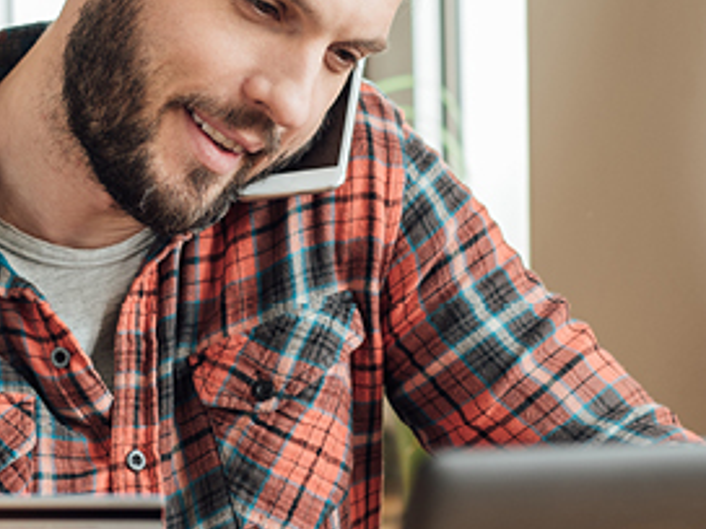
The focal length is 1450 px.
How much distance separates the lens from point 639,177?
1248 millimetres

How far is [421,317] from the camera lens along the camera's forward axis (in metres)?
1.20

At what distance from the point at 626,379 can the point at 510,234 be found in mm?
833

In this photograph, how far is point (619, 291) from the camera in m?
1.28

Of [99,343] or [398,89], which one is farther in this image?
[398,89]

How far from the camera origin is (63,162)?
1.14 metres

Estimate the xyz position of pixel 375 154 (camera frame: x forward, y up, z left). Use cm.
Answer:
(121, 9, -2)

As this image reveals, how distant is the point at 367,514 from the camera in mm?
1210

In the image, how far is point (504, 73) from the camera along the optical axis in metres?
1.96

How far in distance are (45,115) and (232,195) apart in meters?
0.17

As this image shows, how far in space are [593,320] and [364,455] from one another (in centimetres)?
25

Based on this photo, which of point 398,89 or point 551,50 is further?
point 398,89

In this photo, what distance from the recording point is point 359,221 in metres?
1.19

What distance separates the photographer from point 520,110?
6.30ft

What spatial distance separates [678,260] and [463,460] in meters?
0.80

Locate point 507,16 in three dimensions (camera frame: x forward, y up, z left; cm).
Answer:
(194, 33, -21)

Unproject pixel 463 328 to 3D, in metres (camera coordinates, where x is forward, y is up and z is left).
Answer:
(1.18, -0.05, -0.09)

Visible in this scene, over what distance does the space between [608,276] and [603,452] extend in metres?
0.84

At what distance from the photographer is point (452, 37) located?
2.00 m

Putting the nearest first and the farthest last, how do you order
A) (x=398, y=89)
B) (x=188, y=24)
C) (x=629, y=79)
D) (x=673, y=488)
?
(x=673, y=488)
(x=188, y=24)
(x=629, y=79)
(x=398, y=89)

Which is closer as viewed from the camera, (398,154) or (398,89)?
(398,154)

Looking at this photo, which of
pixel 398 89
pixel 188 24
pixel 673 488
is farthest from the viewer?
pixel 398 89

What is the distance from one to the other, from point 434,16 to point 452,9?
1.3 inches
